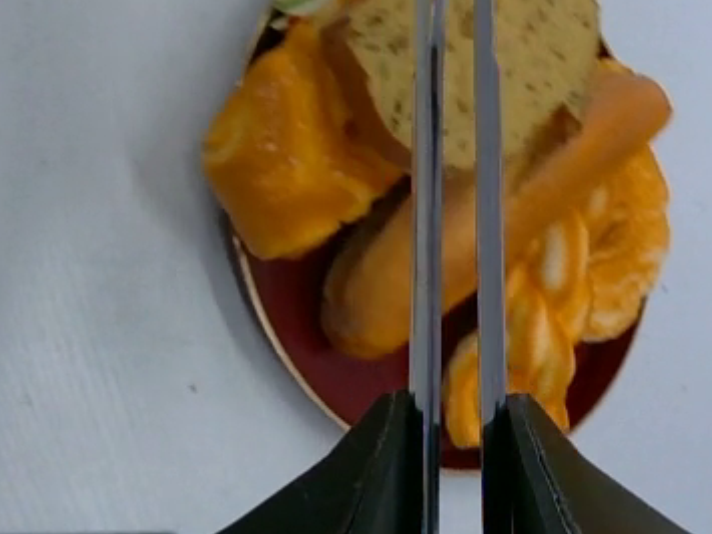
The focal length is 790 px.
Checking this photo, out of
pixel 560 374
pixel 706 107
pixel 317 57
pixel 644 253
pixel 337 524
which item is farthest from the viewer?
pixel 706 107

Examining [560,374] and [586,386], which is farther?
[586,386]

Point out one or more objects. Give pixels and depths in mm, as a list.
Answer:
- red plate (291, 340): 377 mm

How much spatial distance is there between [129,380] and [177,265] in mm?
53

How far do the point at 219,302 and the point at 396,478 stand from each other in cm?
26.8

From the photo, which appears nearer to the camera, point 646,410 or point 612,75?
point 612,75

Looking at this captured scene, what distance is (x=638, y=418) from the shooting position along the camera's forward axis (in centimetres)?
52.9

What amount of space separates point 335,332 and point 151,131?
12.0cm

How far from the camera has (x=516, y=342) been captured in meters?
0.403

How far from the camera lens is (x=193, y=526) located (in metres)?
0.357

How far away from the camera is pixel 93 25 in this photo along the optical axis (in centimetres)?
34.9

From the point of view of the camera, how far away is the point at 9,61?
330mm

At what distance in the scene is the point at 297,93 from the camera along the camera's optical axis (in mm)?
311

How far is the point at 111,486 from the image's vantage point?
0.340m

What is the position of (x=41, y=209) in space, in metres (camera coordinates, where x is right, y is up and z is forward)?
(-0.124, 0.023, 0.334)

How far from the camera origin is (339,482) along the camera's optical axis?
97 mm

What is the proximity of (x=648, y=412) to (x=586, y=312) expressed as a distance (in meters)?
0.169

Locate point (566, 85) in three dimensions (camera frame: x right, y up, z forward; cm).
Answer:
(8.6, 7.4, 31.5)
